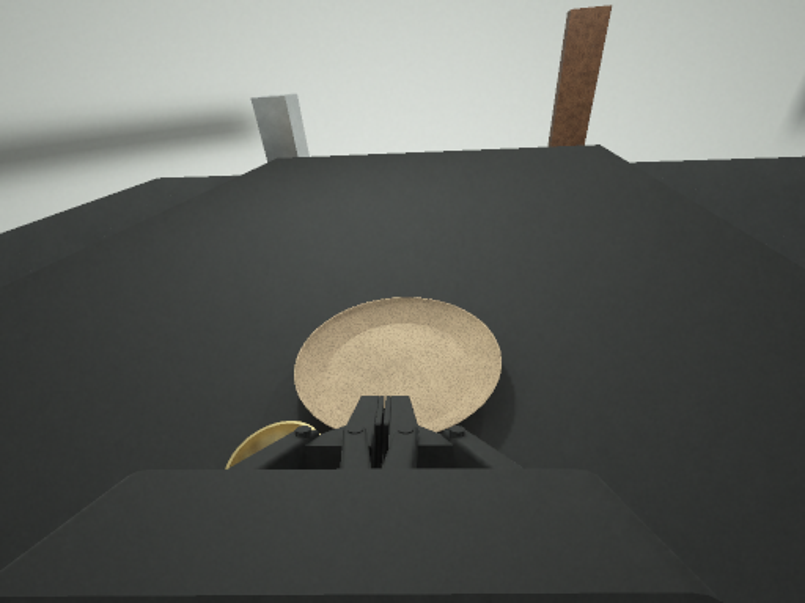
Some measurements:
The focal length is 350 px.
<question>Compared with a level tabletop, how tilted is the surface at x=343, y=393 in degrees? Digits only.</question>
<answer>0</answer>
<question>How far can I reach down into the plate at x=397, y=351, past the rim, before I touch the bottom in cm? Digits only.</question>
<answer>1.8</answer>
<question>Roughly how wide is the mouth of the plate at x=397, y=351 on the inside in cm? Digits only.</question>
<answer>17.1</answer>
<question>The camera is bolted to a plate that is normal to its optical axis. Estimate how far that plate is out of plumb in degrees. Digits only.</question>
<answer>33</answer>
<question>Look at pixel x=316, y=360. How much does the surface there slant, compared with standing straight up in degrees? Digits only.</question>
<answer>53</answer>
